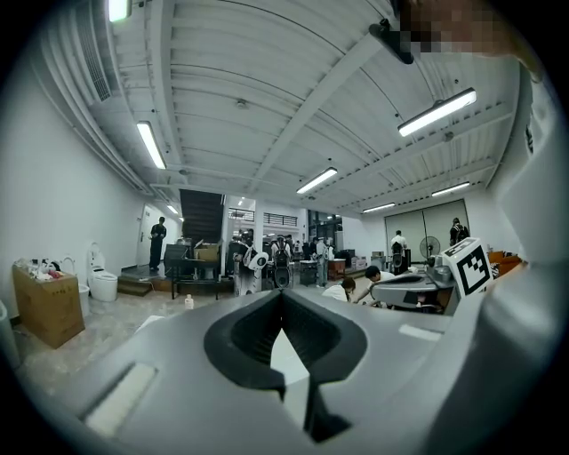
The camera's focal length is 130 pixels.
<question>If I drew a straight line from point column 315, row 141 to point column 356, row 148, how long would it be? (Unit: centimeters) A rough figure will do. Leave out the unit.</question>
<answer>82</answer>
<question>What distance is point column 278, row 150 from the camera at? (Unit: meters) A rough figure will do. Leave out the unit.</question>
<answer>2.14</answer>
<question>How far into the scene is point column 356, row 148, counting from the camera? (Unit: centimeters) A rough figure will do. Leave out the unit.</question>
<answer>215</answer>
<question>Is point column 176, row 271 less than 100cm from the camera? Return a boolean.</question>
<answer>False</answer>
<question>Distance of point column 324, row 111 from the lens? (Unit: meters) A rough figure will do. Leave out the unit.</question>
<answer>1.48</answer>
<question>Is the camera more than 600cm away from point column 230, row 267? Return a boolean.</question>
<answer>False</answer>
